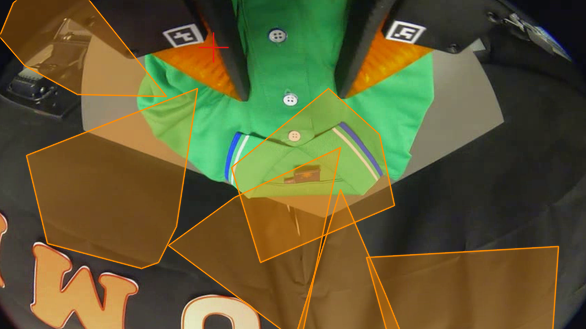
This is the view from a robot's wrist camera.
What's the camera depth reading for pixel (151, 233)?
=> 59.8cm
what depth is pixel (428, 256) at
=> 57.7cm
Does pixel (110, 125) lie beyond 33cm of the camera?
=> No
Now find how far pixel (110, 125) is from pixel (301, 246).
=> 93.5cm
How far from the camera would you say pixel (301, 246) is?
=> 95.5cm
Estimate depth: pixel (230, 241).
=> 80.3cm
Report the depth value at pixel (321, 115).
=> 16.0cm
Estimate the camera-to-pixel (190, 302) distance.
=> 53.1cm
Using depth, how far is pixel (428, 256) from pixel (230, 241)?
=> 72.8cm
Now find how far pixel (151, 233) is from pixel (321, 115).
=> 72.0cm
